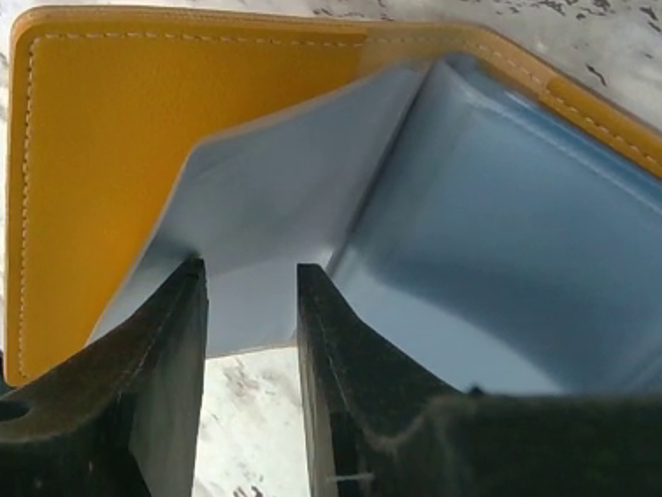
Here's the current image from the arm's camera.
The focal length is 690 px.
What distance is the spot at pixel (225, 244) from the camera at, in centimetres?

roughly 14.3 cm

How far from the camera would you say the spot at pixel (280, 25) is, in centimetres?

roughly 11.1 cm

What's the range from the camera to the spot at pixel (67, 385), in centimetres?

roughly 8.3 cm

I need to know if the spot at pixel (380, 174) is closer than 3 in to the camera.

no

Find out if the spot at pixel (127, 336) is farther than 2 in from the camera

yes

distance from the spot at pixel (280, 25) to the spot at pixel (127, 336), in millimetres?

roughly 55 mm

